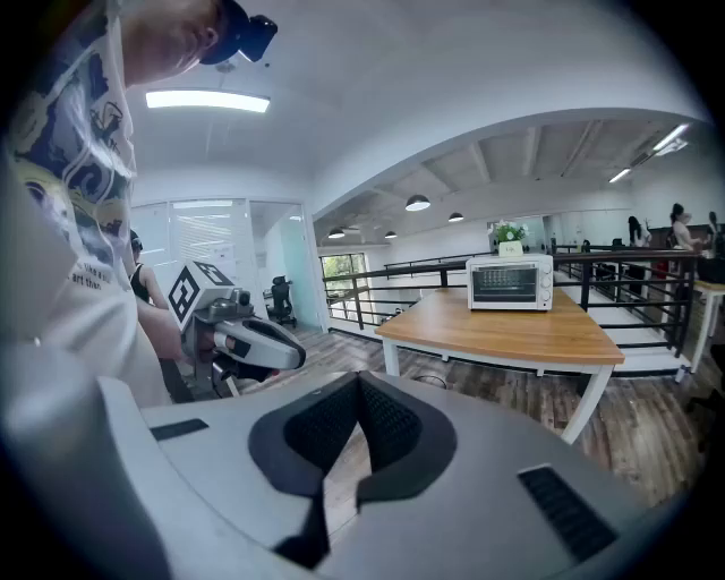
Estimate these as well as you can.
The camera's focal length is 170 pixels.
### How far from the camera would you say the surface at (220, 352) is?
6.3in

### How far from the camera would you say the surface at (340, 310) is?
128.4in

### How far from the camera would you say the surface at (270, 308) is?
139.1in

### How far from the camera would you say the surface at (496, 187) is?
165.7in

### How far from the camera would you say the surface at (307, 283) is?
121.7in

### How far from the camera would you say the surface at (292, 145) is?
91.3in

